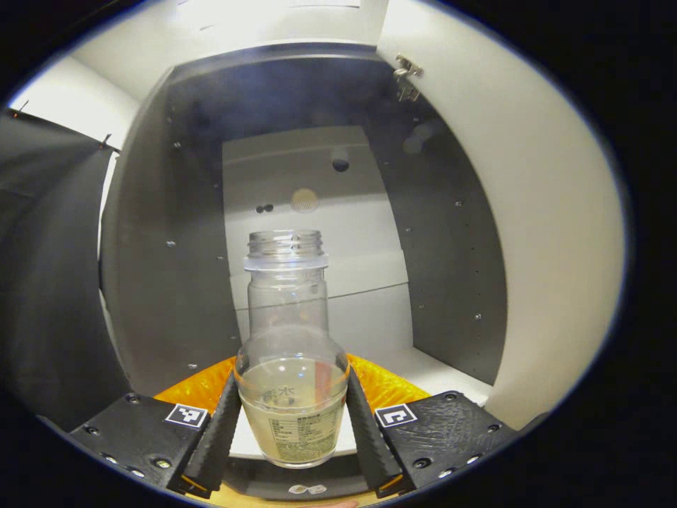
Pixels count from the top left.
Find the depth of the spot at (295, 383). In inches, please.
3 inches
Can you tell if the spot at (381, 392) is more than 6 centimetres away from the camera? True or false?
True
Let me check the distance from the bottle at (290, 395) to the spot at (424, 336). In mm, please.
260 millimetres
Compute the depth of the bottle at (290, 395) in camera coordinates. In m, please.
0.08 metres
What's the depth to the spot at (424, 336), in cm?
29 centimetres
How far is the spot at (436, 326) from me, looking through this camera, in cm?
27 centimetres
